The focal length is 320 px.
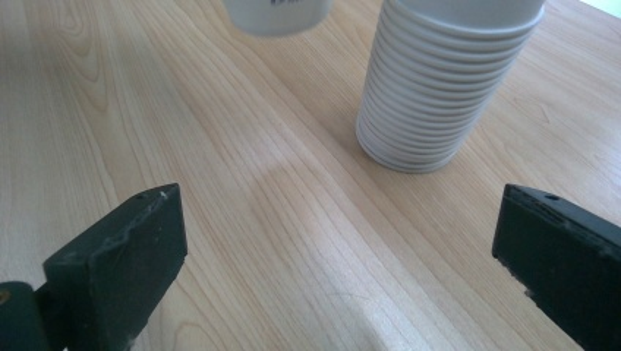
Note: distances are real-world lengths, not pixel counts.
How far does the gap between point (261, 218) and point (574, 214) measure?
14.7 cm

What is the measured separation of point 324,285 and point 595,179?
0.650ft

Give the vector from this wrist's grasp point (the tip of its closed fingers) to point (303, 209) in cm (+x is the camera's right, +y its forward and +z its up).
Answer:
(-1.2, 7.9, -1.4)

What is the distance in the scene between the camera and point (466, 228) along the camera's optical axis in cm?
18.7

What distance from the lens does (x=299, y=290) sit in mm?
164

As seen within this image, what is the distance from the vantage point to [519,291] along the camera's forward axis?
0.548 feet

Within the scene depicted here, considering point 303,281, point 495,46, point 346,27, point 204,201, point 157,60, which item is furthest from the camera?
point 346,27

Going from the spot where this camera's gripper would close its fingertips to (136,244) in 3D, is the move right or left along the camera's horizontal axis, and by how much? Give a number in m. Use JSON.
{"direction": "left", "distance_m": 0.045}

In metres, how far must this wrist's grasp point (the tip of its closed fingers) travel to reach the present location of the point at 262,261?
0.08

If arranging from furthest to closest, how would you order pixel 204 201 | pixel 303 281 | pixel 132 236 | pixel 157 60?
pixel 157 60, pixel 204 201, pixel 303 281, pixel 132 236

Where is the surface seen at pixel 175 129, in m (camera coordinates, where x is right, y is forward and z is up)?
(-0.096, 0.226, 0.033)

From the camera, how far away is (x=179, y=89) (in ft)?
0.82

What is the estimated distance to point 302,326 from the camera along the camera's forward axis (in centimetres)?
15.4

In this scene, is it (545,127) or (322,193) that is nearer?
(322,193)

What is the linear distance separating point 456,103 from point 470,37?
1.43 inches

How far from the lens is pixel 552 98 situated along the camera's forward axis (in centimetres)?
26.1

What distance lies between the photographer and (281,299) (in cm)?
16.1

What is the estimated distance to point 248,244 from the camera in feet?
0.58

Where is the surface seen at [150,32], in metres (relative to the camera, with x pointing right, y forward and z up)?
(-0.150, 0.296, 0.134)

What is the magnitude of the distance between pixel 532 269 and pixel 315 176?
14.1cm

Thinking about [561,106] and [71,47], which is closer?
[561,106]

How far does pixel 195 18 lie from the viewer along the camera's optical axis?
31.4cm

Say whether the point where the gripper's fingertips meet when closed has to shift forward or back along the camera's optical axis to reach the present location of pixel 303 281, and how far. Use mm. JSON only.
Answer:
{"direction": "forward", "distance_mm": 54}

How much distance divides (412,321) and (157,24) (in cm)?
33.0

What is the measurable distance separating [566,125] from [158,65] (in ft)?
1.08

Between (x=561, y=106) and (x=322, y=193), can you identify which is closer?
(x=322, y=193)

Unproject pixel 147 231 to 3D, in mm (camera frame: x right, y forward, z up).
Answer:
(-36, 70, -12)
